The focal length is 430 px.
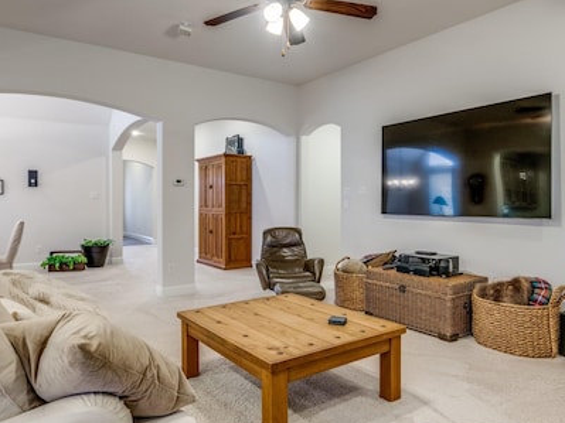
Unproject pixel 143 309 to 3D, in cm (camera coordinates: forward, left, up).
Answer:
(481, 152, -107)

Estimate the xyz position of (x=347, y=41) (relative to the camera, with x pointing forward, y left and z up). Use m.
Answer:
(4.59, -0.71, 1.85)

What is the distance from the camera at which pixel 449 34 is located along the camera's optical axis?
166 inches

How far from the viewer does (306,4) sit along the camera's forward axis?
2.95 metres

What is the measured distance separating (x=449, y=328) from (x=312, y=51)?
3.29 metres

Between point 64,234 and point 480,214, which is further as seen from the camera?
point 64,234

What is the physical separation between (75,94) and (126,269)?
3.70 meters

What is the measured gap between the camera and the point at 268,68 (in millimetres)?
5565

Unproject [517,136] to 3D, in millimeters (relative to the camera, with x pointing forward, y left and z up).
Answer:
(3565, -1988, 637)

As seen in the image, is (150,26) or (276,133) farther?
(276,133)

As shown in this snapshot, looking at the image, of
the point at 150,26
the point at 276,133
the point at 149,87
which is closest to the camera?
the point at 150,26

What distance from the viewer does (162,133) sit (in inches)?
210

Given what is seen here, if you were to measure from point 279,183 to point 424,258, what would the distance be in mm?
3291

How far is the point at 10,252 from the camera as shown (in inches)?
205

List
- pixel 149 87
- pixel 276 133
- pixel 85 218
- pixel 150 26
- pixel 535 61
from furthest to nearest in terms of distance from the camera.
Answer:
pixel 85 218, pixel 276 133, pixel 149 87, pixel 150 26, pixel 535 61

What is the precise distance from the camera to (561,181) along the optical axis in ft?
11.3

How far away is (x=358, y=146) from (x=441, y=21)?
1728 mm

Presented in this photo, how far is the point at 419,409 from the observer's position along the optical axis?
2.48 meters

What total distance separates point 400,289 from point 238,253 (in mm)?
4033

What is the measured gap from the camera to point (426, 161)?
4.34 m

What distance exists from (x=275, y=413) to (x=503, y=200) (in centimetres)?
274

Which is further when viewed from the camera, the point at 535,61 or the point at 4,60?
the point at 4,60

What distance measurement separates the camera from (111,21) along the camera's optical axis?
4.15 m
